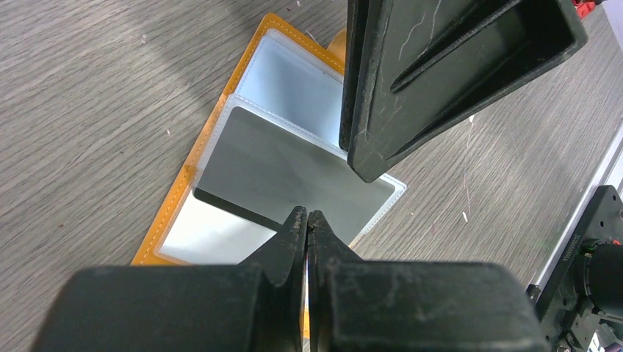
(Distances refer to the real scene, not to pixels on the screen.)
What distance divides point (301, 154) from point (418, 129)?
72 mm

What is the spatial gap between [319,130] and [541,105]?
248mm

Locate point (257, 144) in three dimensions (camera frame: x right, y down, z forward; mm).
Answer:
(-28, -17, 164)

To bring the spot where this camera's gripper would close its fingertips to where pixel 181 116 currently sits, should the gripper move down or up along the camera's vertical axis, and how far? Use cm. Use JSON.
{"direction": "up", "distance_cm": 4.9}

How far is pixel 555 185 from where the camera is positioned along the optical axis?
11.89 inches

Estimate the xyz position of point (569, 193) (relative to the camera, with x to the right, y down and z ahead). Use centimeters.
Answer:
(25.7, 1.5, 31.2)

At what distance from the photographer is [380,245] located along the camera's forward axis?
0.207 m

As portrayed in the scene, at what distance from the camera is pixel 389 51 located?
0.099 meters

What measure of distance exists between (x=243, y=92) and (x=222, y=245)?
83 mm

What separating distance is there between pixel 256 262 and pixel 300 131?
106mm

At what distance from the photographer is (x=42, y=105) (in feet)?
0.446

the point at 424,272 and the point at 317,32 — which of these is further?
the point at 317,32

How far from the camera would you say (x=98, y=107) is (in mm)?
145

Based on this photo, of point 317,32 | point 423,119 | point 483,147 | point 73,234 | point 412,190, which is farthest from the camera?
point 483,147

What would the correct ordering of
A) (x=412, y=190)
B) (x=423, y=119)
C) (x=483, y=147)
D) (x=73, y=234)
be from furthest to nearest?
1. (x=483, y=147)
2. (x=412, y=190)
3. (x=73, y=234)
4. (x=423, y=119)

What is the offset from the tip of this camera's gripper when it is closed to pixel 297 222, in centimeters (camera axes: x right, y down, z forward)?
(-0.3, -0.1, -2.9)

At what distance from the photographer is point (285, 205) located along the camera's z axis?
173 mm

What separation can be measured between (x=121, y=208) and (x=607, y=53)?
0.517m

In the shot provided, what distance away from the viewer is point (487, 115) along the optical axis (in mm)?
266

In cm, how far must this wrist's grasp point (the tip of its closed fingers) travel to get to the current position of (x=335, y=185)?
3.8

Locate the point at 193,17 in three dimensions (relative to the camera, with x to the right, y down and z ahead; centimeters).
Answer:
(-6.2, -8.5, 16.7)

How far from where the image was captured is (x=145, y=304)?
1.22 inches

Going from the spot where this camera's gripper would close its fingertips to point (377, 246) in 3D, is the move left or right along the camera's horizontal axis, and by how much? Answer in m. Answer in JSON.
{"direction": "right", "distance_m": 0.045}

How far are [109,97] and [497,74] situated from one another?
0.531 feet

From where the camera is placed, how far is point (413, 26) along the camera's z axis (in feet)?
0.316

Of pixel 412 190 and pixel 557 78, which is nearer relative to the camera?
pixel 412 190

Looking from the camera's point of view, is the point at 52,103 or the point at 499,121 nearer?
the point at 52,103
